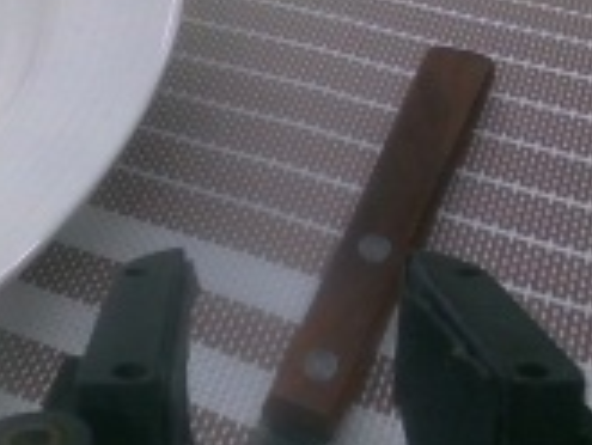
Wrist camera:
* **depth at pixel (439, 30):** 8.0 inches.
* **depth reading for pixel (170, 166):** 6.8 inches.
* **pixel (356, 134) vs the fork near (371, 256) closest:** The fork near (371, 256).
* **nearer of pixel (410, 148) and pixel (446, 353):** Pixel (446, 353).
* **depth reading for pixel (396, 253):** 5.9 inches.
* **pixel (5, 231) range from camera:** 4.7 inches.
